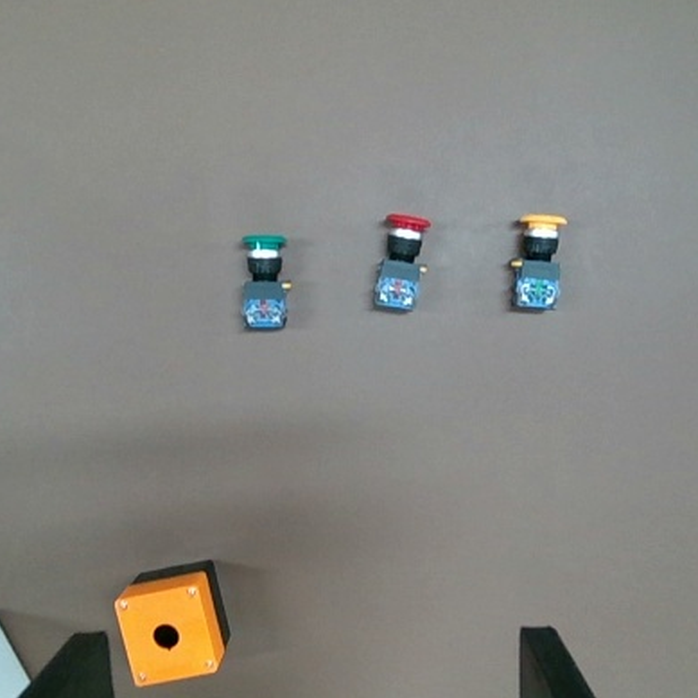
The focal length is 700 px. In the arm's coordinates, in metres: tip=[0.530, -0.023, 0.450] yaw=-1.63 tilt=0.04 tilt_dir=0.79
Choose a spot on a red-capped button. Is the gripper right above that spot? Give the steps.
Red-capped button: at (411, 223)
Going straight down, the gripper lands at: (359, 410)
Offset right in the image ≈ 0.046 m
Offset up in the image ≈ 0.156 m
Image right, in the arm's axes = (cos(yaw), sin(yaw)) = (cos(-1.63), sin(-1.63)) = (-0.059, -0.998)
Image up, in the arm's axes = (-sin(yaw), cos(yaw)) = (0.998, -0.059)
Move = offset right × image right + offset up × image up = 0.046 × (-0.059, -0.998) + 0.156 × (0.998, -0.059) = (0.153, -0.055) m
Goal = tip + move = (0.530, -0.023) + (0.153, -0.055) = (0.683, -0.078) m
Length of the move = √(0.153² + (-0.055)²) = 0.163 m
Lined up (within 0.02 m)? 0.163 ≥ 0.02, so no
